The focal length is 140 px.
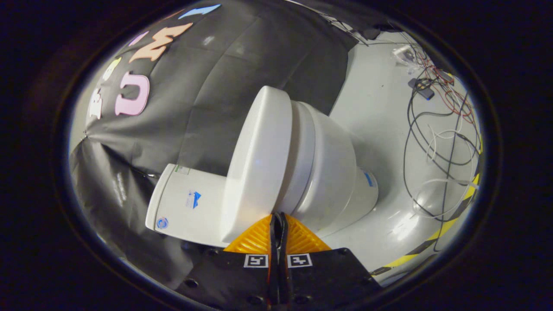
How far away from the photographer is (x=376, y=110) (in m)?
0.444

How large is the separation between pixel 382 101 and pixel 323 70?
36.6 cm

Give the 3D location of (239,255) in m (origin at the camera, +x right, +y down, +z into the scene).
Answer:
(-0.025, 0.065, 0.065)

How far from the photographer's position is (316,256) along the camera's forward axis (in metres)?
0.064

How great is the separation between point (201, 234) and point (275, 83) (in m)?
0.752

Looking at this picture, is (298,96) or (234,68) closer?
(234,68)

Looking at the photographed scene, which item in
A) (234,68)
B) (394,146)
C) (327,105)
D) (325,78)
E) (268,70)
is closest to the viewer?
(394,146)

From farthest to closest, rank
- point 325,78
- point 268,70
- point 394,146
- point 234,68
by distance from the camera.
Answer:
1. point 325,78
2. point 268,70
3. point 234,68
4. point 394,146

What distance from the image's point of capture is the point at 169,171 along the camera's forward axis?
17.74 inches

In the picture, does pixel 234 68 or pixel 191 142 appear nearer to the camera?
pixel 234 68

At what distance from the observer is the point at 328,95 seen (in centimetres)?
66.9

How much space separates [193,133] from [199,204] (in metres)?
0.413

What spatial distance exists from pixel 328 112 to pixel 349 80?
276mm

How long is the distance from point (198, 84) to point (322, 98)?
2.081 feet

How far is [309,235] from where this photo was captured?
97 mm

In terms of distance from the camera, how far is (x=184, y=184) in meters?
0.447

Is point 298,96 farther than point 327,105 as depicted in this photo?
No

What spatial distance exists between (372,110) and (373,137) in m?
0.146

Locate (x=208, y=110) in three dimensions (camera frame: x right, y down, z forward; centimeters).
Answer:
(-33.9, -27.2, 56.6)

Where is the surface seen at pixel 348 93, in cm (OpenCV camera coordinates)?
(36.4, -41.7, 61.0)

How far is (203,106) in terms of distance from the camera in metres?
0.548

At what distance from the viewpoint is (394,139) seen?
34.9 cm

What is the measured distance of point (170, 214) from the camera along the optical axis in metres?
0.331
